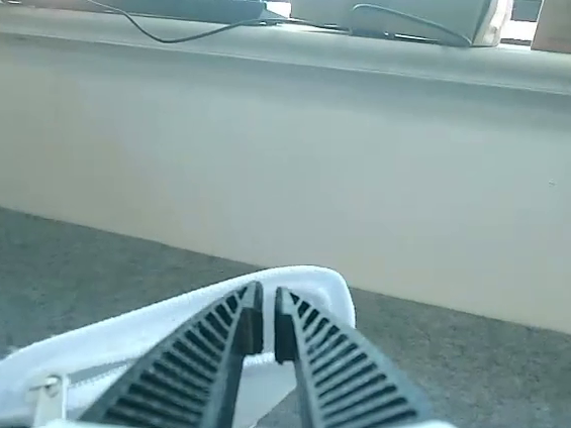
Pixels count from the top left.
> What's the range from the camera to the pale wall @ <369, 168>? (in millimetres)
471 mm
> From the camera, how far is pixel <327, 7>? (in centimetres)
41.6 cm
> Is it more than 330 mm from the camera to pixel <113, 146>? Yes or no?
yes
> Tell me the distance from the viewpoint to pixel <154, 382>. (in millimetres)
93 mm
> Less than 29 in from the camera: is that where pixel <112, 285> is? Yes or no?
yes
